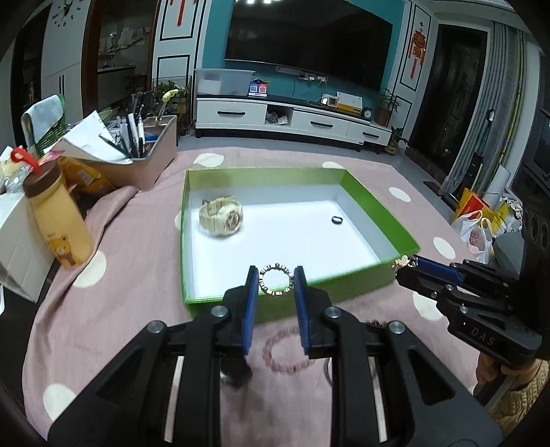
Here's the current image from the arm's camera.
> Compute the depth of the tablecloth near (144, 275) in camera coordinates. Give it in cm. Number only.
21.8
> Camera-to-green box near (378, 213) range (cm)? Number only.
29.9
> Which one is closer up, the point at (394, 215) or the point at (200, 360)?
point at (200, 360)
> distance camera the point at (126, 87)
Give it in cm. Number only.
229.4
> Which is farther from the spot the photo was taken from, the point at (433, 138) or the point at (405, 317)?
point at (433, 138)
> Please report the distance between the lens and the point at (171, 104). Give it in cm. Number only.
151.7
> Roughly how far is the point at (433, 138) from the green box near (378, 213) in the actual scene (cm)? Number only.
302.5
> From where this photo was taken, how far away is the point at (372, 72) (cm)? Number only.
171.4
